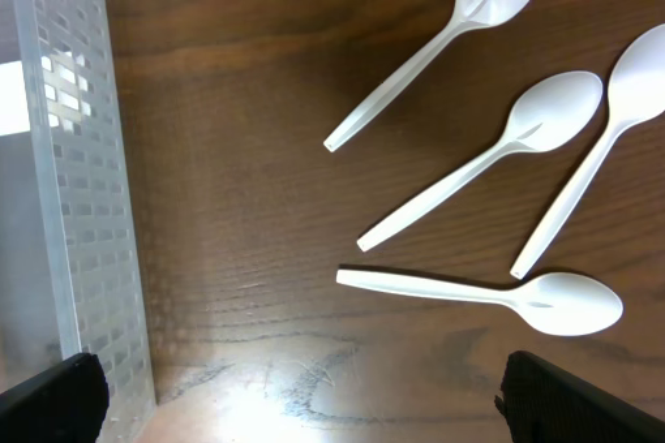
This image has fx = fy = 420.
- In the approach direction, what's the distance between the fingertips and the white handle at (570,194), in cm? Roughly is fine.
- That'd be 16 cm.
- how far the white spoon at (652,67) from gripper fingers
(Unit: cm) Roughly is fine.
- About 28 cm.
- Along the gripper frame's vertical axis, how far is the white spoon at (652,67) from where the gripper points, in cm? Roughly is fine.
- The gripper should go 6 cm up.
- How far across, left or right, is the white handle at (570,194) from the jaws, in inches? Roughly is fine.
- Estimate: 6 in to the right.
